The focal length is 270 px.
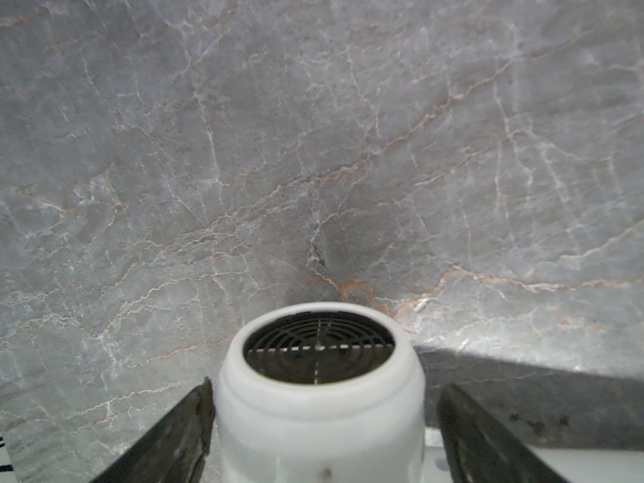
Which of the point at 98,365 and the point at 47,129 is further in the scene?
the point at 98,365

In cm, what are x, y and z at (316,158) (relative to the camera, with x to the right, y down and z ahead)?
(-0.2, -3.5, 12.3)

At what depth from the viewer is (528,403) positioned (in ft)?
0.413

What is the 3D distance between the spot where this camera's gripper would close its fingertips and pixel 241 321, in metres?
0.068

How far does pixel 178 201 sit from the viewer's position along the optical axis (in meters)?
0.139

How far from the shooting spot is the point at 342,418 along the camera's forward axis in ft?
0.220

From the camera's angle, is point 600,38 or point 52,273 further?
point 52,273

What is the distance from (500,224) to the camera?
0.375 ft

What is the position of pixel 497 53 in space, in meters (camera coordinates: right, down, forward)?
(0.068, -0.068, 0.104)

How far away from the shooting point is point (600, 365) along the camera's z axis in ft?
0.384

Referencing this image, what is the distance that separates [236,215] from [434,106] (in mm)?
101

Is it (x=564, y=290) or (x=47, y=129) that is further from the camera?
(x=47, y=129)

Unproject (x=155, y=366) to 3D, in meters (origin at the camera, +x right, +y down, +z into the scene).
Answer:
(-0.099, 0.070, 0.161)

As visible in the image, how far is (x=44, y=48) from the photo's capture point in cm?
13.8

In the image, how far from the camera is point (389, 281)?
0.418 feet

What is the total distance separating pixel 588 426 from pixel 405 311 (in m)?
0.097

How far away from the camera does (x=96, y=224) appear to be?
15.1 centimetres

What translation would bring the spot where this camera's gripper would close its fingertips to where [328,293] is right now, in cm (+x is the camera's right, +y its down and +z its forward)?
(0.2, -2.7, 3.9)

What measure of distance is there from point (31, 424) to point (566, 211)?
34.2 centimetres

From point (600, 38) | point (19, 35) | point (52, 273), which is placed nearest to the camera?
point (600, 38)

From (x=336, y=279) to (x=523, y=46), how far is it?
115mm

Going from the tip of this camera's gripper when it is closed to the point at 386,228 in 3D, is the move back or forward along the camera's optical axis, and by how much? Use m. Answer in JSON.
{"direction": "forward", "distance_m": 0.028}

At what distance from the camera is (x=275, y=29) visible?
0.384 ft

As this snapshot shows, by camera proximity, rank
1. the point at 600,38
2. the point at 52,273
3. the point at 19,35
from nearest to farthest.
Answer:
the point at 600,38 → the point at 19,35 → the point at 52,273

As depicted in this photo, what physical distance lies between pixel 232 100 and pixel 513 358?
0.172m

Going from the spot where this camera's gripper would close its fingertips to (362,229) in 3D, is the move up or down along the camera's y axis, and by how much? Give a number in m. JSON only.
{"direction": "up", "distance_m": 0.056}

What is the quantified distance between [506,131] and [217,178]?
128 mm
